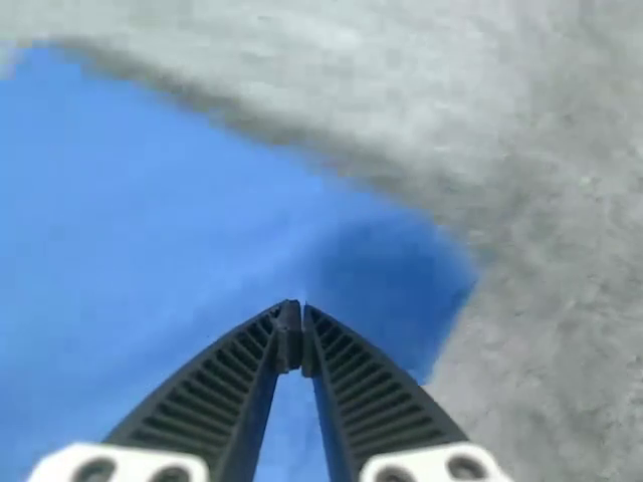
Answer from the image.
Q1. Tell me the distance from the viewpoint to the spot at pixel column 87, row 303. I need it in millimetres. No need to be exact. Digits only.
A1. 166

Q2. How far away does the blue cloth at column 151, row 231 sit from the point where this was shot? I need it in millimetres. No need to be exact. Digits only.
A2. 164

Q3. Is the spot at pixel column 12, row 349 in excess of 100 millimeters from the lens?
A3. Yes.

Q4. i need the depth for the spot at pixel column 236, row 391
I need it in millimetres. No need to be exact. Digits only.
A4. 95

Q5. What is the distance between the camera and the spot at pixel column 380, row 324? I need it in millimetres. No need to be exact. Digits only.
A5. 170

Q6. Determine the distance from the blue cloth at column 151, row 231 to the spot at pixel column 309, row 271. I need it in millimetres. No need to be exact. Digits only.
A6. 59

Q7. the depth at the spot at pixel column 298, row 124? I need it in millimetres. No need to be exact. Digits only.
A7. 161

